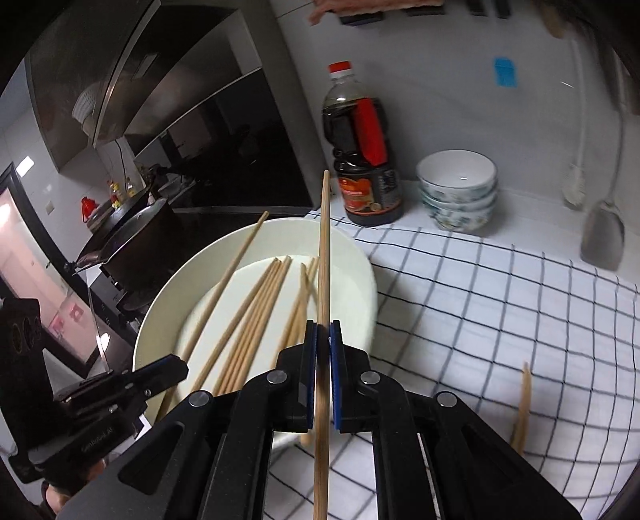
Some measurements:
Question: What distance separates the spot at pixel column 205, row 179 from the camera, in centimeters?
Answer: ~58.7 centimeters.

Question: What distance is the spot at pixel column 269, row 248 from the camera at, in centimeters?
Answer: ~34.8 centimeters.

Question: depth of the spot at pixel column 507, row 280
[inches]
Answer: ~9.2 inches.

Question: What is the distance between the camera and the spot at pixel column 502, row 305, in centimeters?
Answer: ~22.2 centimeters.

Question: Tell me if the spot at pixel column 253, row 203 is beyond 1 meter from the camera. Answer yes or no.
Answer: No.

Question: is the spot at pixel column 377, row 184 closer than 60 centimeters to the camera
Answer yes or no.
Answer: Yes.

